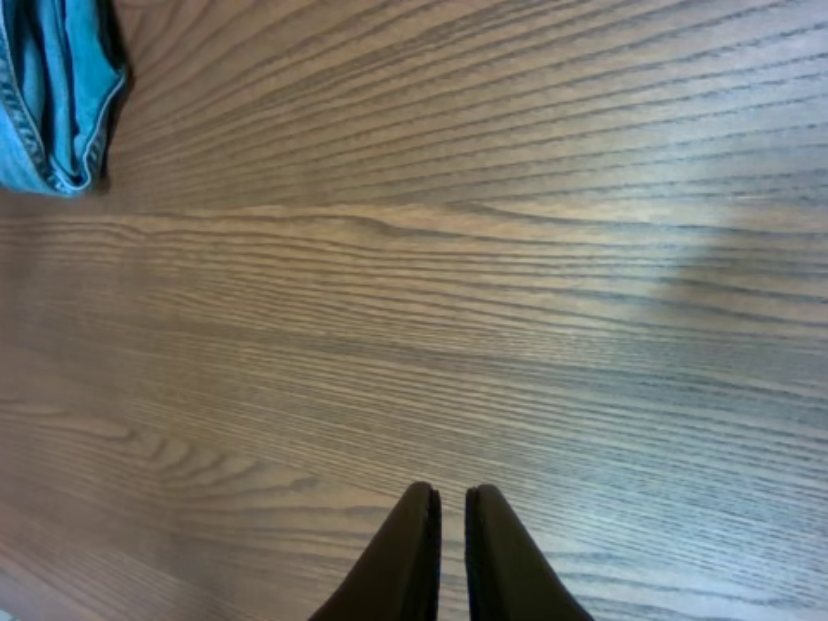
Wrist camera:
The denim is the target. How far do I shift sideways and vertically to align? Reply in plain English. The offset is 280 mm left and 60 mm up.
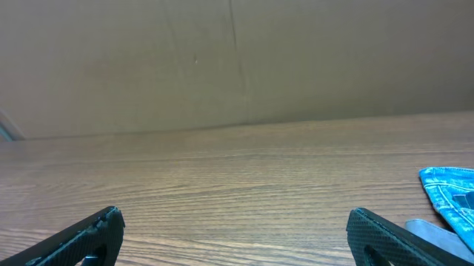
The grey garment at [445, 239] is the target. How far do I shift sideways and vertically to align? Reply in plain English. The offset is 208 mm right and 124 mm down.
